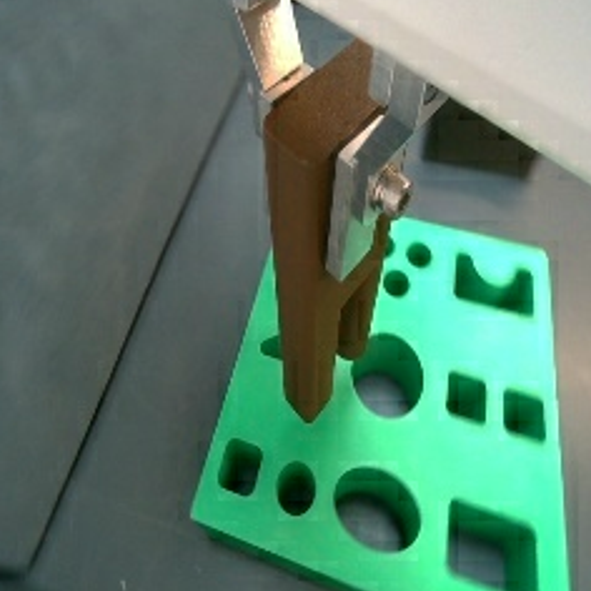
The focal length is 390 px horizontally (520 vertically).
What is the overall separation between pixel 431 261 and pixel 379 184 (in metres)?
0.24

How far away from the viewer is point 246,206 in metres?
0.44

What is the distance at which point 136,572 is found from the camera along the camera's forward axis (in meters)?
0.28

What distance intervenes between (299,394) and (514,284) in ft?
0.74

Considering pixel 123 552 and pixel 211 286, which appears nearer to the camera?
pixel 123 552

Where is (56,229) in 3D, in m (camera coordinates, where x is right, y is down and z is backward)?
(-0.206, -0.043, -0.333)

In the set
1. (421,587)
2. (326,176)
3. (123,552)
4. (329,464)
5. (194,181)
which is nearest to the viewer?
(326,176)

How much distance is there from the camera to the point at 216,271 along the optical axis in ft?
1.31

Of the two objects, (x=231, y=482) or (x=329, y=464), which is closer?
(x=329, y=464)

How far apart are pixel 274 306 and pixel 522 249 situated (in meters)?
0.21

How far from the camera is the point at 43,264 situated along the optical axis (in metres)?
0.32

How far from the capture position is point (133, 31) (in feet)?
1.38

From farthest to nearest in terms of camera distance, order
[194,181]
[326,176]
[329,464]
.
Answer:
[194,181] > [329,464] > [326,176]

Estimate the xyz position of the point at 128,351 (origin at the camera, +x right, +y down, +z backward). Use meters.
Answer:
(-0.156, 0.040, -0.363)

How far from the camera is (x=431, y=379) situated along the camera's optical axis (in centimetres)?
28.5

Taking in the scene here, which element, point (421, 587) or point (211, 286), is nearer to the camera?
point (421, 587)

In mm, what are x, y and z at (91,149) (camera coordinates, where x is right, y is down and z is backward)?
(-192, -104, -366)

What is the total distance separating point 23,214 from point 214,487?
231 millimetres

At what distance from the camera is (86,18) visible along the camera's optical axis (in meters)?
0.38

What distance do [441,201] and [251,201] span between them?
0.21m

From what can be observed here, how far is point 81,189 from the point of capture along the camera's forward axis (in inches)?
13.94

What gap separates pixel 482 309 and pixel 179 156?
1.081 feet

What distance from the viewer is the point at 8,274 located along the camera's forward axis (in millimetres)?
303
